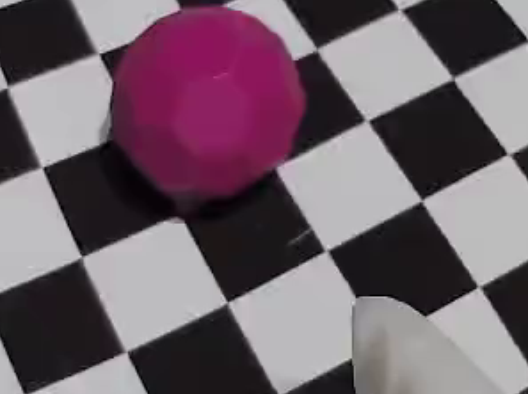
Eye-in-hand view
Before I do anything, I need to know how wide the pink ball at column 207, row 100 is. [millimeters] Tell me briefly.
Somewhere near 34mm.
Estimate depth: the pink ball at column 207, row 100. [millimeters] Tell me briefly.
Its depth is about 157mm.
